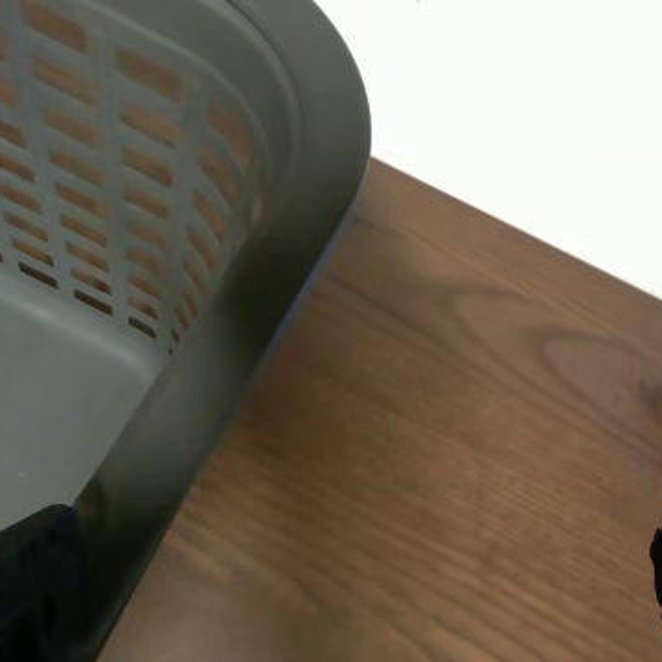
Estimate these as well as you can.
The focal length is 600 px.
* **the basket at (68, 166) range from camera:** 0.26 m
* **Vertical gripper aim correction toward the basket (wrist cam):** up
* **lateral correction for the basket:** left
